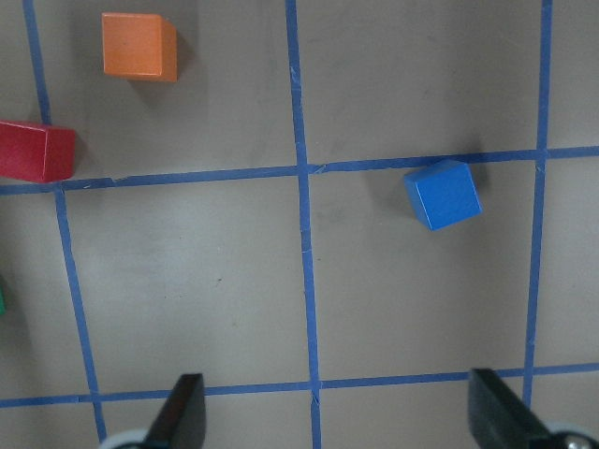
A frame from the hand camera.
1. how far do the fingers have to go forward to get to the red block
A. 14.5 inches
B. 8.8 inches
B
